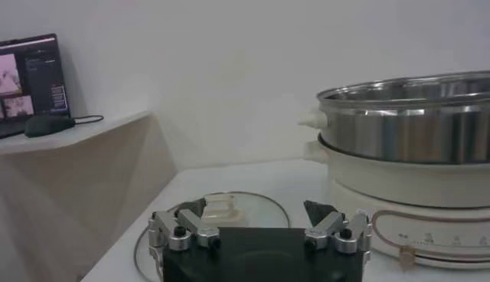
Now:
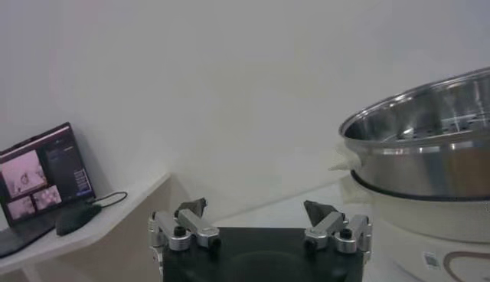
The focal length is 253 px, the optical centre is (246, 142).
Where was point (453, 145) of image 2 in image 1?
[409, 111]
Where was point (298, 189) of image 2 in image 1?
[269, 155]
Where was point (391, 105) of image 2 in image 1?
[369, 89]
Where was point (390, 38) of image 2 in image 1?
[389, 32]
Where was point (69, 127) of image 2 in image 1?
[54, 39]
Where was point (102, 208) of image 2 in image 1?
[75, 124]
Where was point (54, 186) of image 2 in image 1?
[28, 97]
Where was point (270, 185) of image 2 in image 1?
[244, 146]
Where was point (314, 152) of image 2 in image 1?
[292, 123]
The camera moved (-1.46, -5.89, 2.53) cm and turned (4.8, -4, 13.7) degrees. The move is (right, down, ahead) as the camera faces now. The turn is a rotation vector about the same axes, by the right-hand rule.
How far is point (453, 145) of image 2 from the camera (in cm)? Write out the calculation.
Match in image 1: (409, 111)
Lens distortion: small
With the camera's turn undone = (409, 111) rotated by (-4.8, 4, -13.7) degrees = (423, 90)
Shift in y = 90 - 145 = -55 px
Pixels from centre = 90 - 142 = -52 px
Depth = (focal length · move down - pixels from centre · move ahead) / shift = (253 · (-5.89) - (-52) · 2.53) / (-55) = (-1490.17 - (-131.56)) / (-55) = -1358.61 / (-55) = 24.7 cm
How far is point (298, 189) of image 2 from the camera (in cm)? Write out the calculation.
Match in image 1: (269, 155)
Lens distortion: small
With the camera's turn undone = (269, 155) rotated by (-4.8, 4, -13.7) degrees = (292, 168)
Shift in y = 168 - 189 = -21 px
Pixels from centre = 168 - 142 = 26 px
Depth = (focal length · move down - pixels from centre · move ahead) / shift = (253 · (-5.89) - 26 · 2.53) / (-21) = (-1490.17 - 65.78) / (-21) = -1555.95 / (-21) = 74.1 cm
